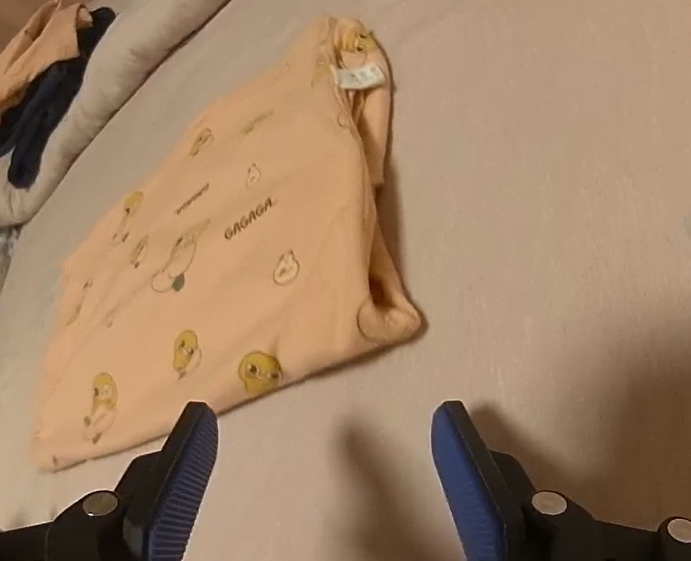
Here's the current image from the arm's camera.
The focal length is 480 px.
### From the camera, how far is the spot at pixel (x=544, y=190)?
6.0 inches.

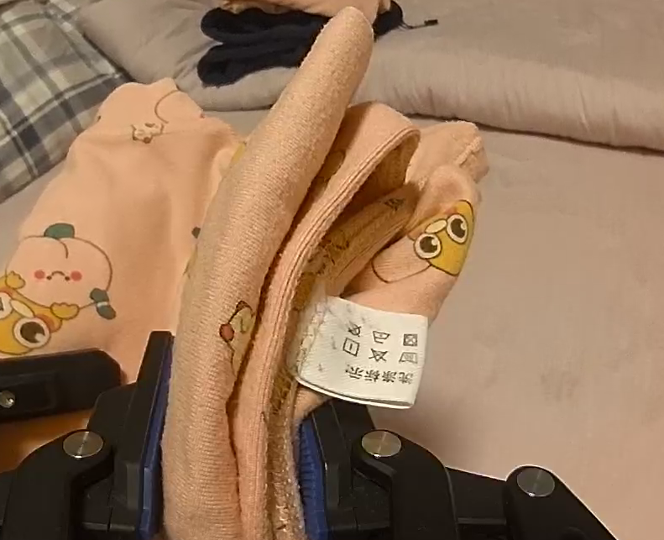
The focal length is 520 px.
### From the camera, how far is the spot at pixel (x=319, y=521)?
3.0 inches.

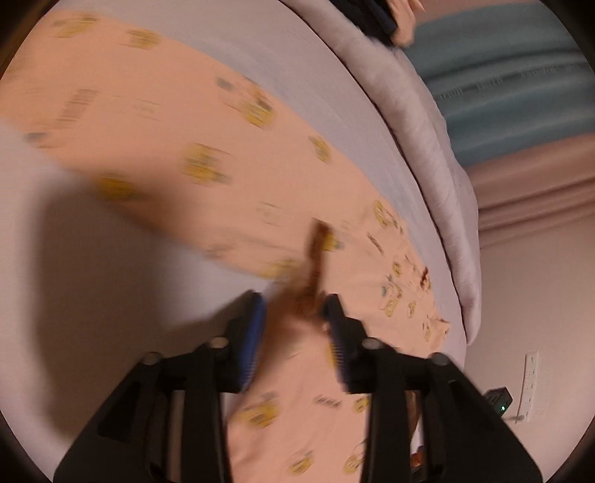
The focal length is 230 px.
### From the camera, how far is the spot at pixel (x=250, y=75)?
5.9 inches.

